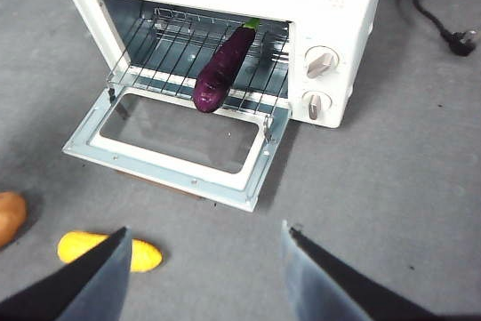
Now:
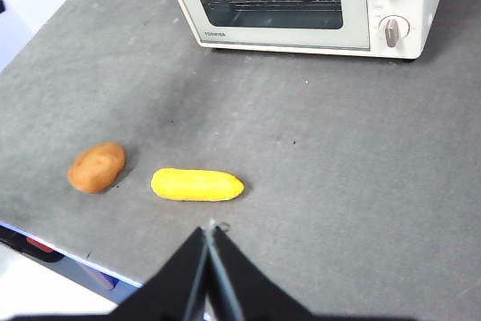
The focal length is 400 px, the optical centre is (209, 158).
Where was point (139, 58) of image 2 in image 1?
[44, 77]
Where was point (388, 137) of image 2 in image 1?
[305, 207]
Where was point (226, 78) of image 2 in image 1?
[145, 118]
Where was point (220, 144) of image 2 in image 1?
[138, 199]
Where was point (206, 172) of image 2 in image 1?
hidden
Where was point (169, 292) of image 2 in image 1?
on the gripper
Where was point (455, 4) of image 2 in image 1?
[372, 65]
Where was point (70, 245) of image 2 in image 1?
out of view
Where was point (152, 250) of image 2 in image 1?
out of view
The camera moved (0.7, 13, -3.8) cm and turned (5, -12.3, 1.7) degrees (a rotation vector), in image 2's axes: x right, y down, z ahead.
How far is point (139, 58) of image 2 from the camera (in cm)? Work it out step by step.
In image 1: (44, 77)
Lens distortion: small
Corrected for the turn = (44, 77) rotated by (-5, 12.3, -1.7) degrees = (137, 120)
Disparity in y = 120 − 58 = 62 px
Pixels from centre = 120 − 158 = -38 px
Depth = (focal length × move down − pixels from centre × move ahead) ÷ disparity = (400 × 13 − (-38) × (-3.8)) ÷ 62 = (5200 − 144.4) ÷ 62 = 5055.6 ÷ 62 = 81.5 cm
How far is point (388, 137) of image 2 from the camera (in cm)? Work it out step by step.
In image 1: (305, 207)
Lens distortion: small
Corrected for the turn = (305, 207) rotated by (-5, 12.3, -1.7) degrees = (407, 244)
Disparity in y = 244 − 137 = 107 px
Pixels from centre = 244 − 158 = 86 px
Depth = (focal length × move down − pixels from centre × move ahead) ÷ disparity = (400 × 13 − 86 × (-3.8)) ÷ 107 = (5200 − (-326.8)) ÷ 107 = 5526.8 ÷ 107 = 51.7 cm
